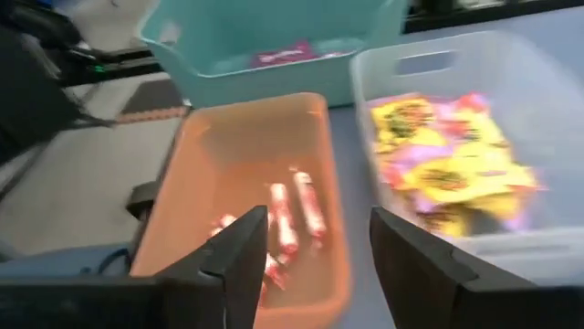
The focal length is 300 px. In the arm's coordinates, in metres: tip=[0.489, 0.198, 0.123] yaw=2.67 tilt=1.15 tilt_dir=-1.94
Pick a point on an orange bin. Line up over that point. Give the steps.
Orange bin: pixel (244, 140)
Spot straight below the gripper: (342, 282)
Gap right in the picture ≈ -0.081 m
Gap up in the picture ≈ 0.159 m
Picture right, in the arm's axes = (cos(yaw), sin(yaw)) = (cos(2.67), sin(2.67)) = (-0.891, 0.454)
Picture up, in the arm's axes = (-sin(yaw), cos(yaw)) = (-0.454, -0.891)
Move = gap right × picture right + gap up × picture up = -0.081 × (-0.891, 0.454) + 0.159 × (-0.454, -0.891) = (0.000, -0.178) m
New position = tip + move = (0.489, 0.198) + (0.000, -0.178) = (0.489, 0.020) m
Distance to move = √(0.000² + (-0.178)²) = 0.178 m
Lined up before moving (within 0.02 m)? 0.178 ≥ 0.02, so no
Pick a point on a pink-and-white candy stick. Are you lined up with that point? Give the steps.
Pink-and-white candy stick: pixel (303, 181)
Spot straight below the gripper: (342, 282)
Gap right in the picture ≈ -0.028 m
Gap up in the picture ≈ 0.114 m
Picture right, in the arm's axes = (cos(yaw), sin(yaw)) = (cos(2.67), sin(2.67)) = (-0.891, 0.454)
Picture up, in the arm's axes = (-sin(yaw), cos(yaw)) = (-0.454, -0.891)
Move = gap right × picture right + gap up × picture up = -0.028 × (-0.891, 0.454) + 0.114 × (-0.454, -0.891) = (-0.027, -0.114) m
New position = tip + move = (0.489, 0.198) + (-0.027, -0.114) = (0.462, 0.084) m
Distance to move = √((-0.027)² + (-0.114)²) = 0.117 m
Lined up (within 0.02 m)? 0.117 ≥ 0.02, so no
